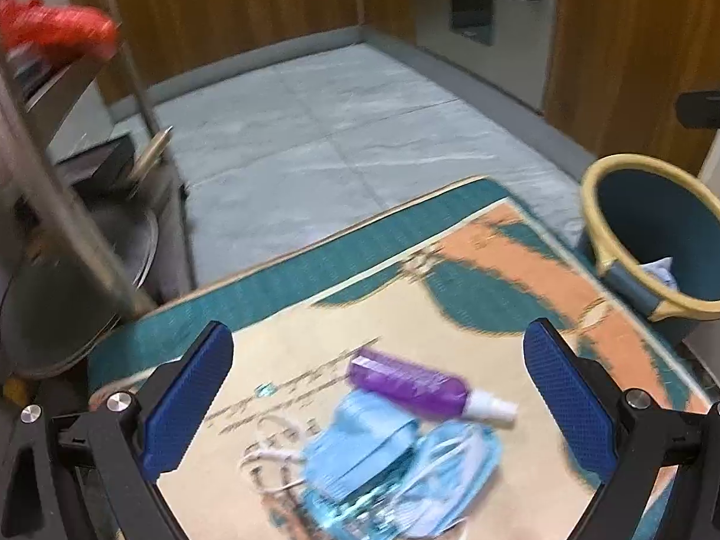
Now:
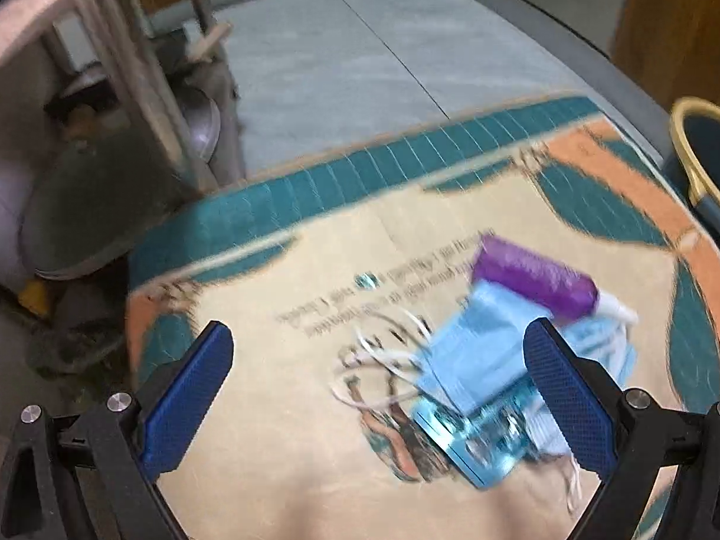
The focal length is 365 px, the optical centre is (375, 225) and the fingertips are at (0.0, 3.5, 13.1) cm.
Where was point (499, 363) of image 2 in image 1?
[362, 462]
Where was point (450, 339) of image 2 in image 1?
[325, 440]
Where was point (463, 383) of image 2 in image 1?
[336, 477]
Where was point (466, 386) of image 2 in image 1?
[339, 479]
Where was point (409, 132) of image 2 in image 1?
[306, 248]
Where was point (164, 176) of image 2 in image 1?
[105, 299]
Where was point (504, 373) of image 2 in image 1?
[372, 468]
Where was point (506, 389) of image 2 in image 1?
[377, 481]
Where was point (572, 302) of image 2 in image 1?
[439, 404]
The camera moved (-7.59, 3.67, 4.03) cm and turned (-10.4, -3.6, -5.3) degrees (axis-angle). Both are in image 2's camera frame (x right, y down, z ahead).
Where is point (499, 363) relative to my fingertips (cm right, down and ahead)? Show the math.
Same point in image 1: (362, 462)
Lens distortion: too large to triangulate
Estimated depth ~ 18.1 cm
Right of the camera ~ 6.8 cm
Down from the camera ~ 7.6 cm
Offset = (right, down, depth) - fingertips = (6.8, 7.6, 18.1) - (0.0, 3.5, 13.1) = (6.8, 4.1, 5.0) cm
Between the fingers? no
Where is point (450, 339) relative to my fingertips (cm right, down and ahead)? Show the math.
Same point in image 1: (325, 440)
Lens distortion: too large to triangulate
Estimated depth ~ 20.6 cm
Right of the camera ~ 4.4 cm
Down from the camera ~ 6.7 cm
Offset = (right, down, depth) - fingertips = (4.4, 6.7, 20.6) - (0.0, 3.5, 13.1) = (4.4, 3.2, 7.5) cm
Between the fingers? no
